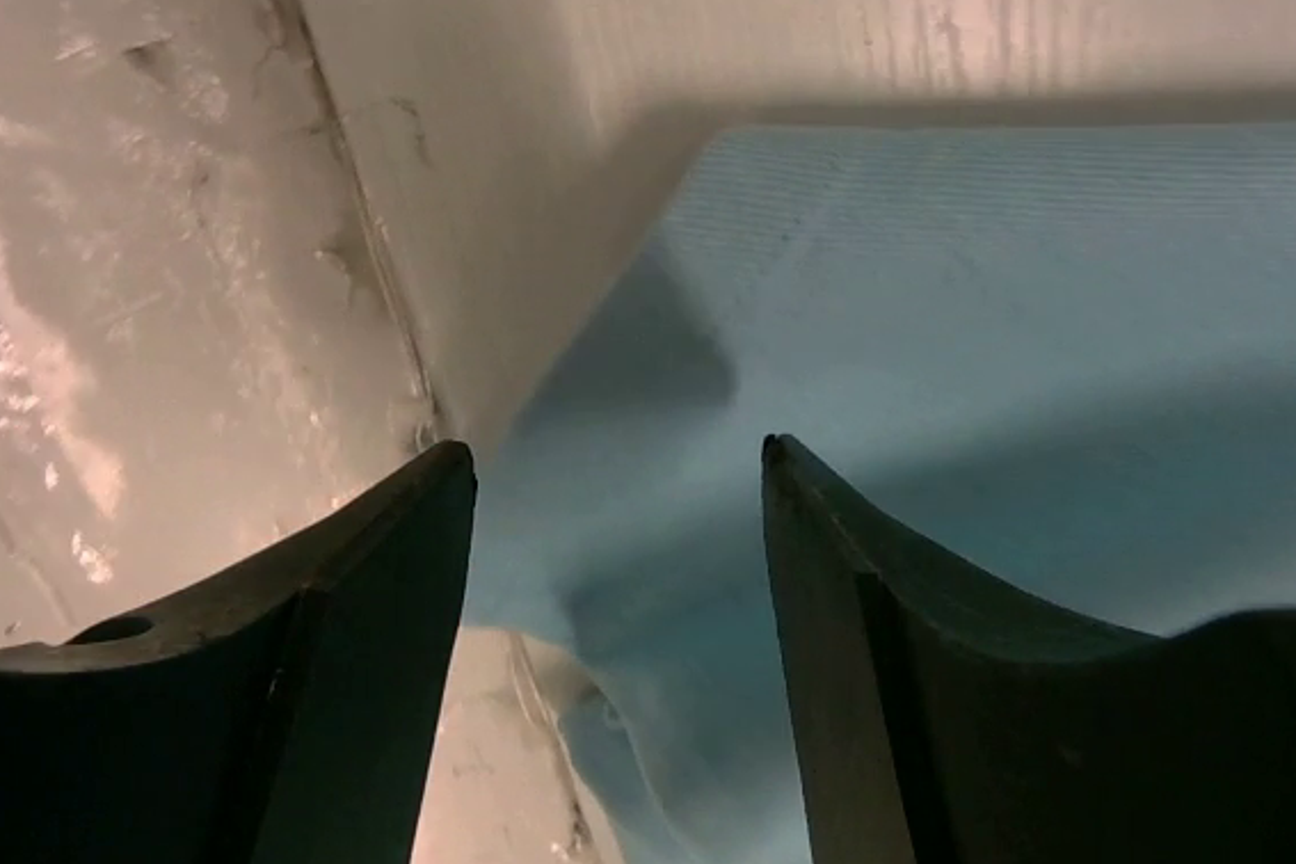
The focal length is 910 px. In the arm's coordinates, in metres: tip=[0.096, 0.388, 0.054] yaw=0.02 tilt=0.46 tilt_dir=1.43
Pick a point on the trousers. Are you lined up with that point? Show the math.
Trousers: pixel (1013, 312)
Going straight down, the gripper lands at: (610, 374)
Error right in the picture: about 0.076 m
Error up in the picture: about 0.012 m
Picture right, in the arm's axes = (cos(yaw), sin(yaw)) = (cos(0.02), sin(0.02)) = (1.000, 0.020)
Picture up, in the arm's axes = (-sin(yaw), cos(yaw)) = (-0.020, 1.000)
Move = error right * picture right + error up * picture up = 0.076 * (1.000, 0.020) + 0.012 * (-0.020, 1.000) = (0.076, 0.014) m
Target = tip + move = (0.096, 0.388) + (0.076, 0.014) = (0.172, 0.402) m
Length of the move = sqrt(0.076^2 + 0.014^2) = 0.077 m
Lined up (within 0.02 m)? 0.077 >= 0.02, so no
